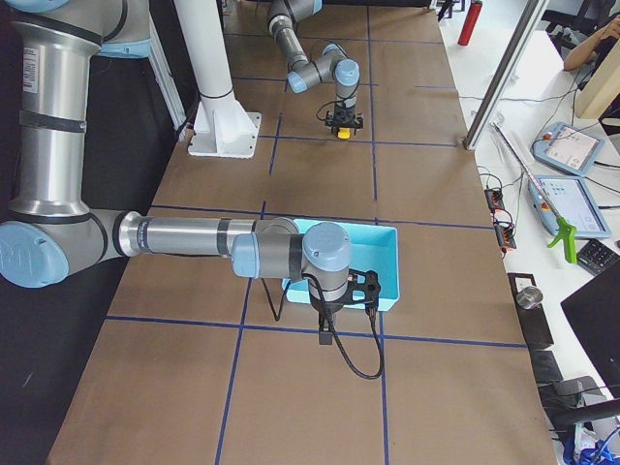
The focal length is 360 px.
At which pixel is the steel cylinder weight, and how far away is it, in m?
(529, 297), 1.084 m
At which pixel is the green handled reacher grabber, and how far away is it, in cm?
(567, 232), 123.1 cm
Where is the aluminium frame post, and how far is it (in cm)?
(495, 99), 124.4 cm
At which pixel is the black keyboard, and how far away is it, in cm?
(595, 257), 125.6 cm
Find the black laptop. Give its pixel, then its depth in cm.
(593, 311), 90.4 cm
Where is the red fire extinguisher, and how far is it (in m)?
(471, 17), 1.982 m
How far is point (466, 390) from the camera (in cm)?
92.5
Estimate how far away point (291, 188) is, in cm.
132.2
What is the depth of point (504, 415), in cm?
89.3
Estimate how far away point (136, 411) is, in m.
0.900
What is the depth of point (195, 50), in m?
1.141
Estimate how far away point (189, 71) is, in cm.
121.9
